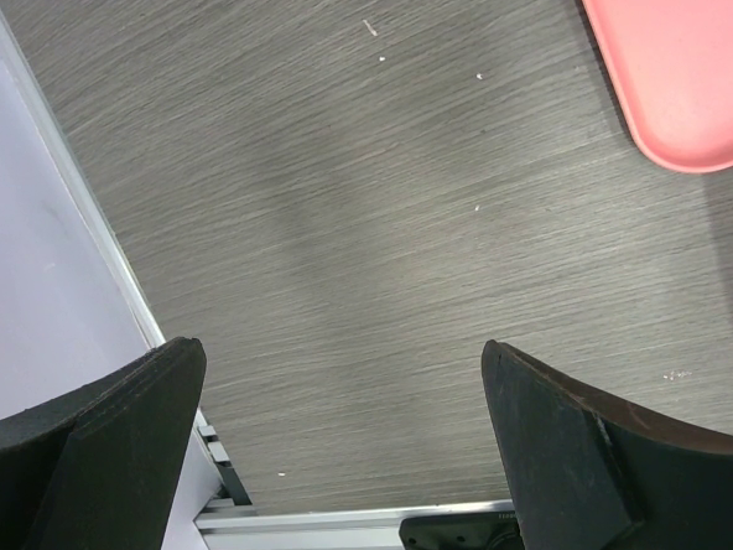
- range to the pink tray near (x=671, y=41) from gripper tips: 222 mm
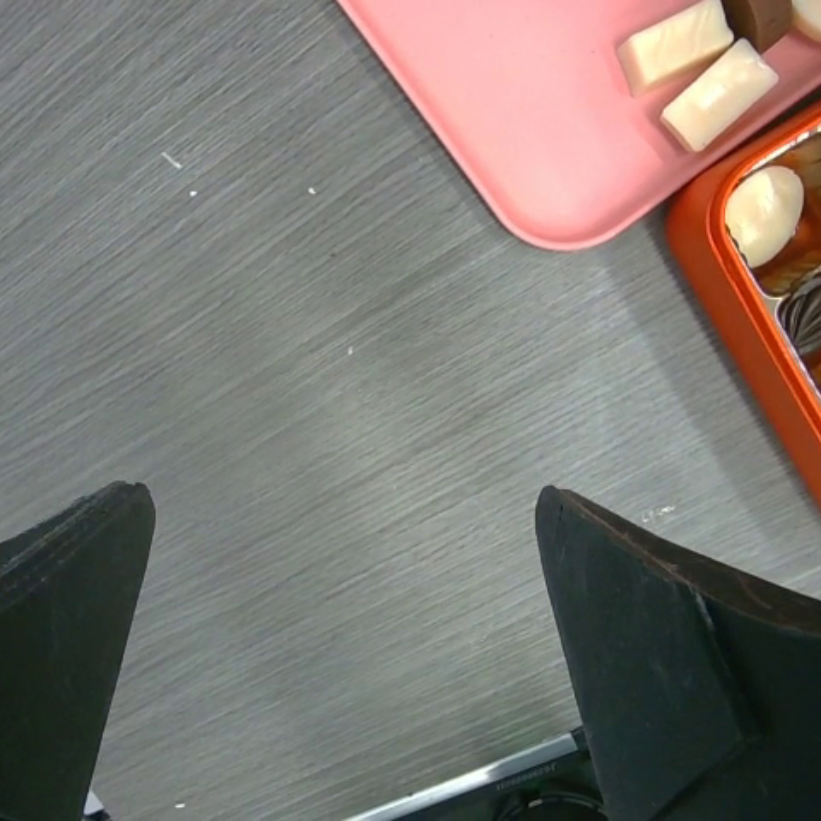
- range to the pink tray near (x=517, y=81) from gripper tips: 207 mm
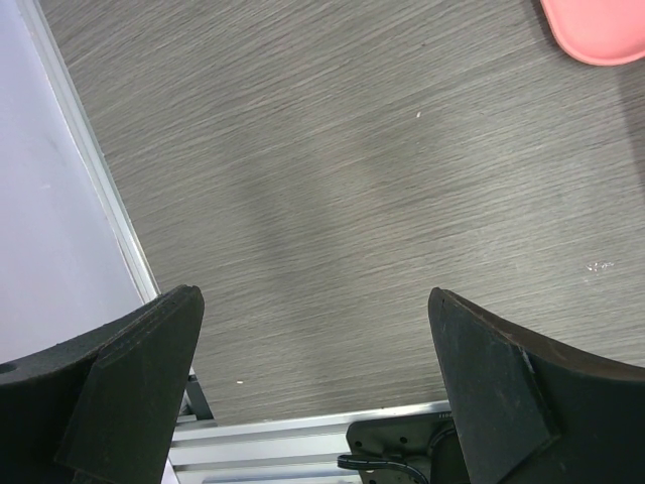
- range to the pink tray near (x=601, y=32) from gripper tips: 227 mm
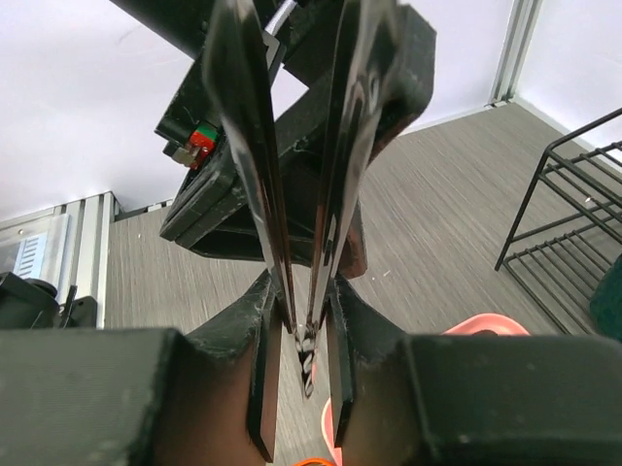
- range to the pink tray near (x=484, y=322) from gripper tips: 302 mm
